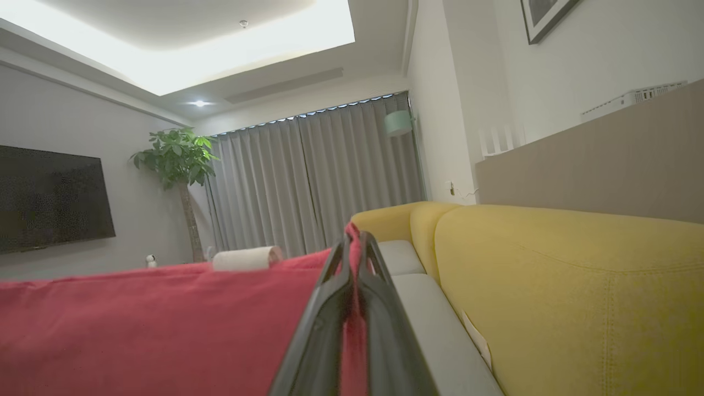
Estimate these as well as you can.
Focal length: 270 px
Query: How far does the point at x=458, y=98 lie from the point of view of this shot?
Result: approximately 1.58 m
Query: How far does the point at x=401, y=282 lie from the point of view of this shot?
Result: approximately 1.30 m
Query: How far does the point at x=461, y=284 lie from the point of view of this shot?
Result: approximately 0.93 m
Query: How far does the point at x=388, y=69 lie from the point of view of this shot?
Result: approximately 3.39 m
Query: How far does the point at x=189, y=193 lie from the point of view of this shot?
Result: approximately 3.31 m
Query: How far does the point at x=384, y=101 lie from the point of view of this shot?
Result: approximately 3.55 m
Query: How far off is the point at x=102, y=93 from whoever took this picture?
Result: approximately 2.54 m
